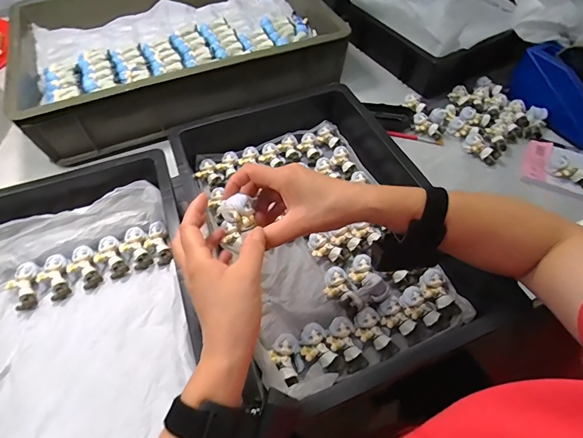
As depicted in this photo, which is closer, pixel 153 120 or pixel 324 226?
pixel 324 226

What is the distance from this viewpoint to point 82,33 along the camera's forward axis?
71.2cm

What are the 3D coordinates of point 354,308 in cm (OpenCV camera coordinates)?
(7.6, 10.8, 42.0)

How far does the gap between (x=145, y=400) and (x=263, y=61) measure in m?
0.535

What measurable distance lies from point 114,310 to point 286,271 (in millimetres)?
224

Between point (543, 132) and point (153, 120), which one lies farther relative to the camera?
point (153, 120)

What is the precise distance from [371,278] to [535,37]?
452 millimetres

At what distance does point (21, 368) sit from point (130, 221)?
0.209 meters

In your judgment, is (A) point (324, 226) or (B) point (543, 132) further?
(B) point (543, 132)

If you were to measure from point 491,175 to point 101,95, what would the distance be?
25.39 inches

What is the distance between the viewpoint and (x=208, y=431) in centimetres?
23.4

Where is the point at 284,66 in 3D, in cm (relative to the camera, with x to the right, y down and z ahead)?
(-1.3, -26.9, 61.4)

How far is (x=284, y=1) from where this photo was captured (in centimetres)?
74.0

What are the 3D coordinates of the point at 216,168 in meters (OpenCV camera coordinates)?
(-0.119, -0.081, 0.556)

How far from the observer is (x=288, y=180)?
324mm

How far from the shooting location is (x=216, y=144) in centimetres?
59.0

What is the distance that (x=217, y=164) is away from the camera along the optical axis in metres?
0.558

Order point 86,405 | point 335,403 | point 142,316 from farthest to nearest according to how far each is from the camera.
point 142,316, point 86,405, point 335,403

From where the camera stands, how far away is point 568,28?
0.470 metres

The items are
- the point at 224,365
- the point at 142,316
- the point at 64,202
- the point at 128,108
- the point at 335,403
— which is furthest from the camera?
the point at 128,108

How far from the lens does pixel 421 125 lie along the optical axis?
1.891 ft

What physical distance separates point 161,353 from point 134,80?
464mm

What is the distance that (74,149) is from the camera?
574 mm
